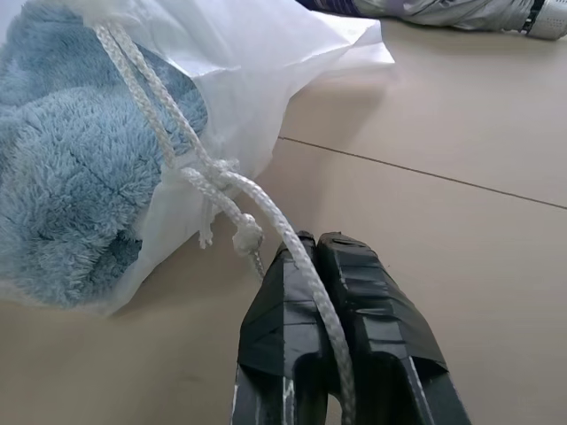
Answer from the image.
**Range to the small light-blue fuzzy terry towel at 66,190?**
0.094 metres.

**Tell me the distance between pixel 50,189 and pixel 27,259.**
0.021 metres.

